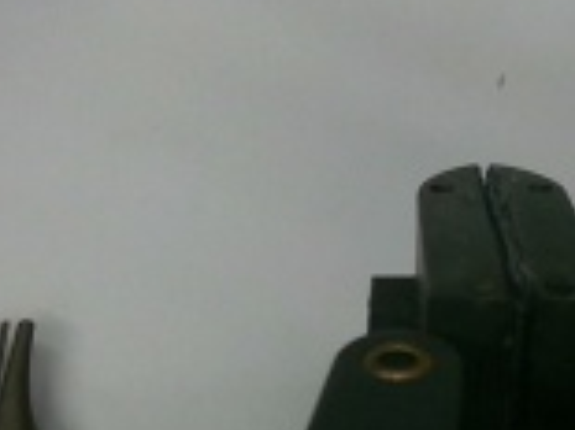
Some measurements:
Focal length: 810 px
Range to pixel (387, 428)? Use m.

0.063 metres

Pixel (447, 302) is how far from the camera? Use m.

0.076 metres

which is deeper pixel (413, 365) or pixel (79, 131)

pixel (79, 131)

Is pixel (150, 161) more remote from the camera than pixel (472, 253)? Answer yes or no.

yes

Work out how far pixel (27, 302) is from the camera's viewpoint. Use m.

0.162 metres

